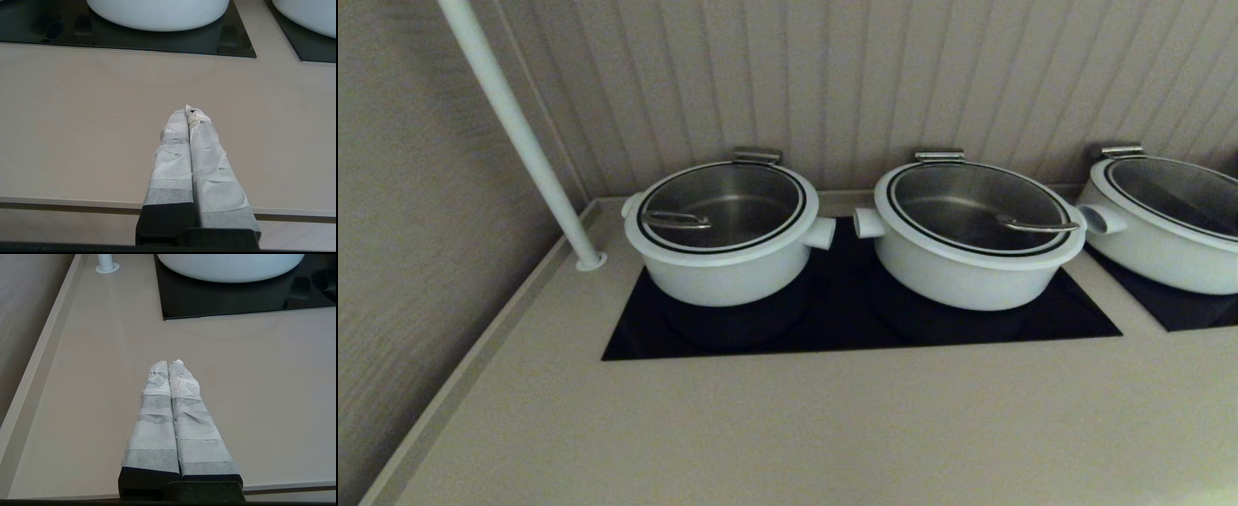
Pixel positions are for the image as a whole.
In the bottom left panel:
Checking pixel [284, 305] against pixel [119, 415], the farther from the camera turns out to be pixel [284, 305].
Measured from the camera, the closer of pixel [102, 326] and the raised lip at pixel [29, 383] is the raised lip at pixel [29, 383].
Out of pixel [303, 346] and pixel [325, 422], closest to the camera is pixel [325, 422].
